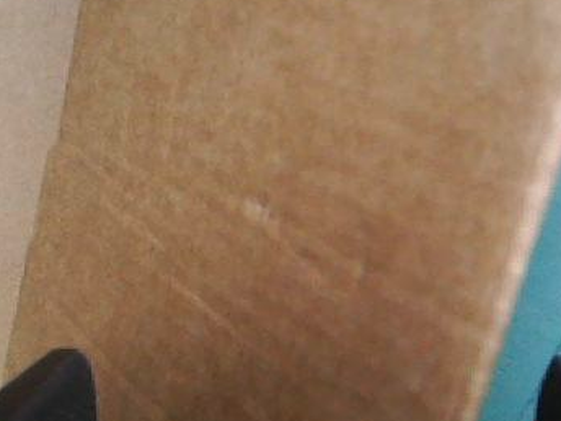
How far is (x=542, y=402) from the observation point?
0.386ft

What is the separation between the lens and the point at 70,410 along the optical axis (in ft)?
0.362

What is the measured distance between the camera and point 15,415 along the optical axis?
97mm

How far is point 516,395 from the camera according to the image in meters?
0.197

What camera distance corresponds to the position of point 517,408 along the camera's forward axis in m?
0.198
